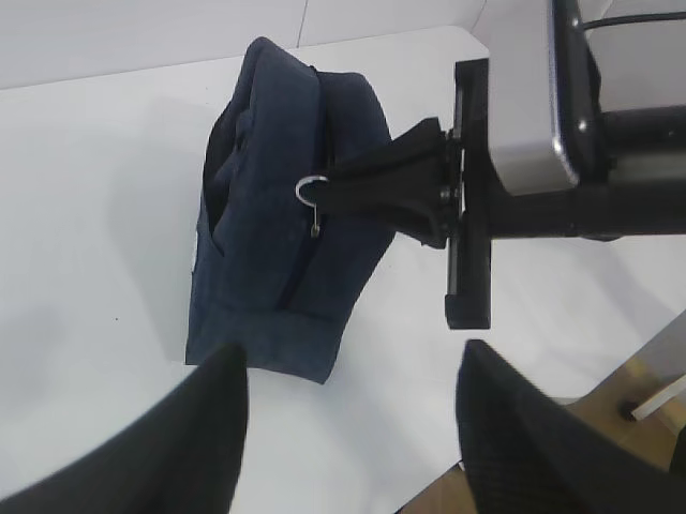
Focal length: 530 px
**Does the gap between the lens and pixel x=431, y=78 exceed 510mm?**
Yes

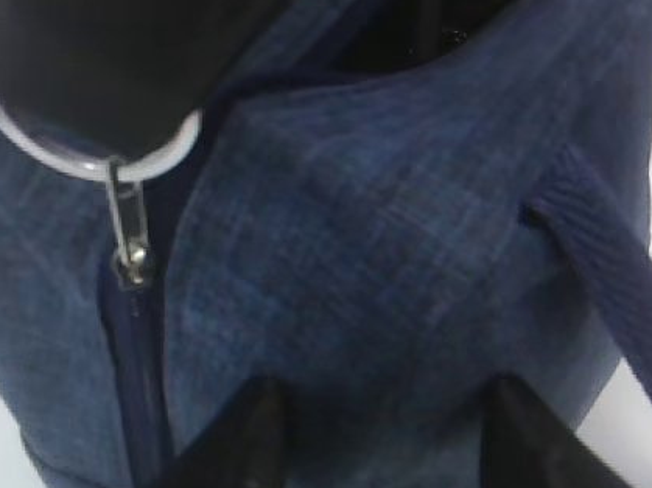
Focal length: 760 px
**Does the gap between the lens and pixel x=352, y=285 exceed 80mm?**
Yes

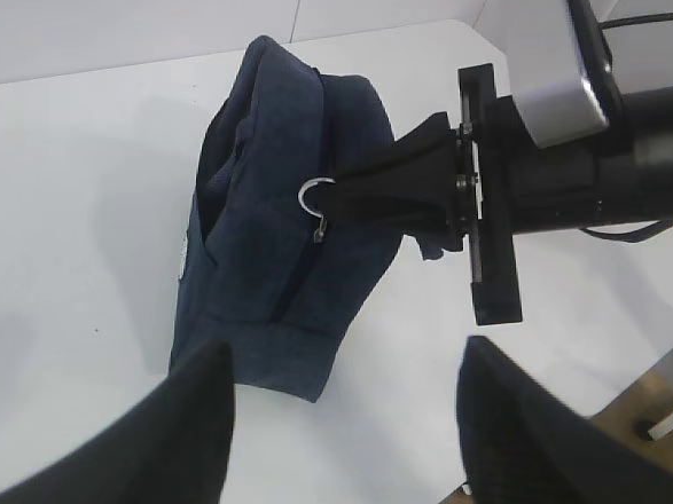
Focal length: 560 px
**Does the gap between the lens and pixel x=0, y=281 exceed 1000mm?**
No

